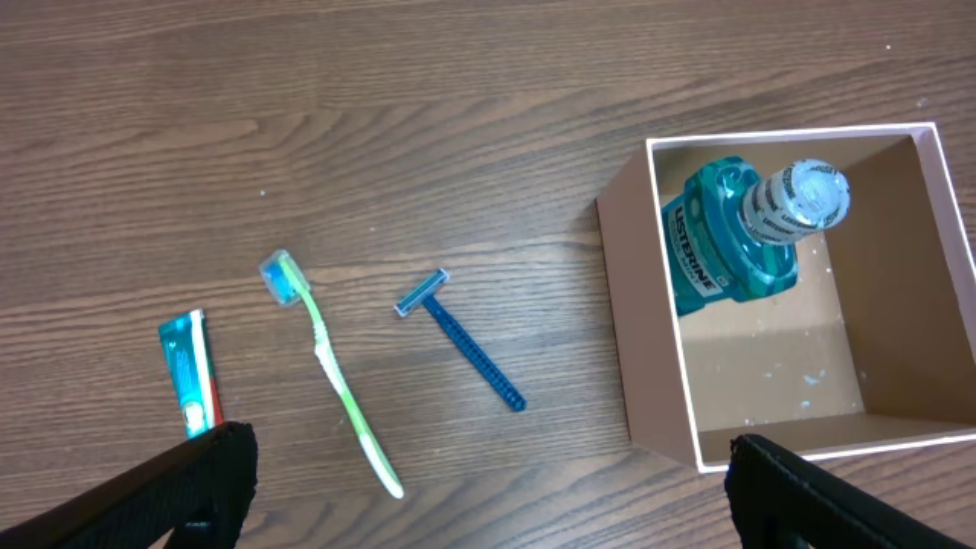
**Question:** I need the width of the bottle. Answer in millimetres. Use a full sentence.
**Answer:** The real-world width of the bottle is close to 94 millimetres.

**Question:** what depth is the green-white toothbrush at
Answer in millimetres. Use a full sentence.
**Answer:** The distance from the camera to the green-white toothbrush is 347 millimetres.

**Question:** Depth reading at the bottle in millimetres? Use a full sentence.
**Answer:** Measured from the camera, the bottle is 243 millimetres away.

